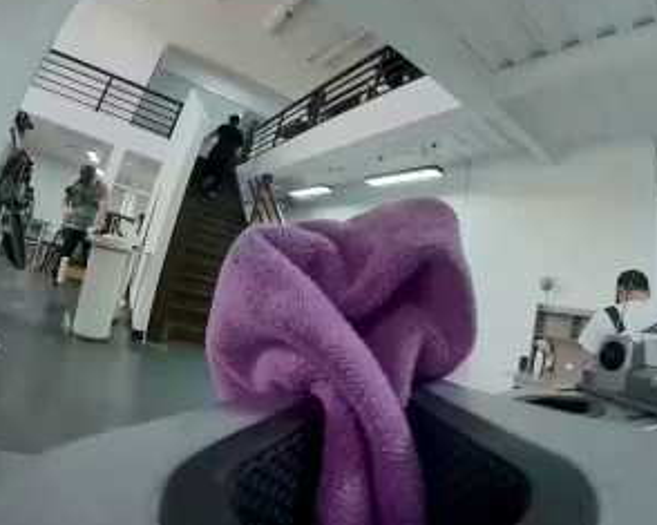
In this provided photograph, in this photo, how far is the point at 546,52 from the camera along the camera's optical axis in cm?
166.6

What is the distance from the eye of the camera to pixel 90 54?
5.04 metres

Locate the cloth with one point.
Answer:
[349, 320]

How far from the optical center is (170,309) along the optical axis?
3.24m

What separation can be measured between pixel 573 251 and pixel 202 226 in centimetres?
455.0

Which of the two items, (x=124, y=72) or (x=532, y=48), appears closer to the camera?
(x=532, y=48)

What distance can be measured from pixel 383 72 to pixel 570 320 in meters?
3.25

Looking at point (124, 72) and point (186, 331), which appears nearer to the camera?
point (186, 331)

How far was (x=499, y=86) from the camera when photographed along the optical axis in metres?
1.99

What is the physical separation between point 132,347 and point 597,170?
4.26 meters

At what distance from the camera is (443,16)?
5.478ft

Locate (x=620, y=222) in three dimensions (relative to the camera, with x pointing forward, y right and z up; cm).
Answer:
(218.8, 241.5, 27.0)

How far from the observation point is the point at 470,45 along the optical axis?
1.85 m

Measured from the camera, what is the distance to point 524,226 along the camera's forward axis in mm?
2932

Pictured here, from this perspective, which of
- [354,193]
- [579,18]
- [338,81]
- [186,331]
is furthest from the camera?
[354,193]

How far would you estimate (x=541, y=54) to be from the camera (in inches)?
67.14

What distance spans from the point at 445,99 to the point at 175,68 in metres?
6.93

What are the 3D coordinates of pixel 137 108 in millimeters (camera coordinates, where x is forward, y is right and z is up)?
(5743, -3747, 2824)
